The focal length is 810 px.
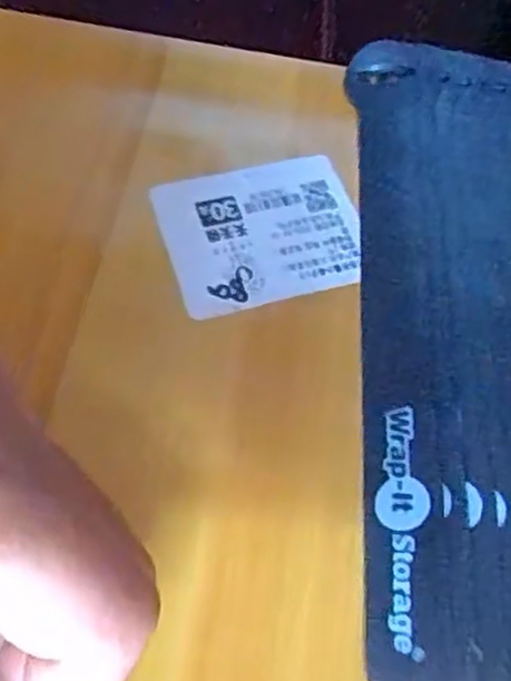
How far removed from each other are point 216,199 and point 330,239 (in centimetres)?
3.8

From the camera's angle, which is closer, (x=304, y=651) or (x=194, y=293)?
(x=304, y=651)

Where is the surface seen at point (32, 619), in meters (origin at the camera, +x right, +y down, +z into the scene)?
(-0.035, 0.043, 0.133)

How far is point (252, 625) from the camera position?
0.619 feet

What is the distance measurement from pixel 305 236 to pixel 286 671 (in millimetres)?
119

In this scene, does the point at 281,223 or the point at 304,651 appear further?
the point at 281,223

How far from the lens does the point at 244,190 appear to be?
9.96 inches

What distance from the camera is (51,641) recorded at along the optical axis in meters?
0.135

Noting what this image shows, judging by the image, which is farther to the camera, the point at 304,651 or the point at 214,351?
the point at 214,351

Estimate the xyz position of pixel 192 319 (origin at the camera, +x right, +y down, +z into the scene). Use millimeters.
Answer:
(-18, -6, 226)

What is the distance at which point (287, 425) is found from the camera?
0.208m

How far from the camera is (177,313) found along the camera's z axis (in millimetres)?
226

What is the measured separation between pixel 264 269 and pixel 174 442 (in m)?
0.060

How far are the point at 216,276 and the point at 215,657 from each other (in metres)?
0.099

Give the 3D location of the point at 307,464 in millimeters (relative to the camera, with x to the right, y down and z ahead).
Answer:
(13, 30, 203)

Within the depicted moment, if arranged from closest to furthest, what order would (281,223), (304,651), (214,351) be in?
(304,651) < (214,351) < (281,223)

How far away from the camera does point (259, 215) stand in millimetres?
248

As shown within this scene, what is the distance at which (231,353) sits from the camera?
22.0cm

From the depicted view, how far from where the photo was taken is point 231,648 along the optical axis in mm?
187

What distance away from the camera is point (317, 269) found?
0.786ft

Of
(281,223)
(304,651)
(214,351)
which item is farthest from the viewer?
(281,223)

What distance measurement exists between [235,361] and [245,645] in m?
0.069
